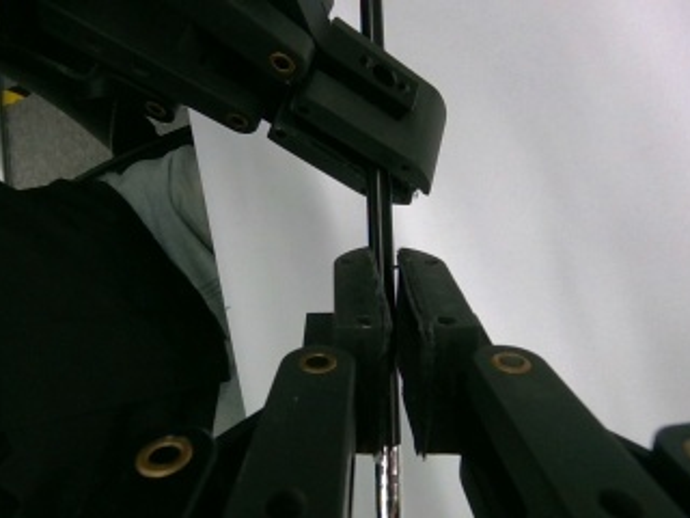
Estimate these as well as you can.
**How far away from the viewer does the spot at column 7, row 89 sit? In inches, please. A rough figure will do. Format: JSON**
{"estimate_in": 48}

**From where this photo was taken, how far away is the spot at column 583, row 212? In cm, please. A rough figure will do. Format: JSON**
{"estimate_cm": 20}

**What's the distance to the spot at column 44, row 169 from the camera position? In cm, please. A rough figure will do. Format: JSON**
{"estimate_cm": 114}

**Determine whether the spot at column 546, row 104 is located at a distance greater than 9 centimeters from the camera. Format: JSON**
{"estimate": true}

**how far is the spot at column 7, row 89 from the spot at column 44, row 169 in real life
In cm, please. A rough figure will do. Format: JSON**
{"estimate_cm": 28}

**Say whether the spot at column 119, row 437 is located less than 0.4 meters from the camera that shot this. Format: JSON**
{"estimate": true}

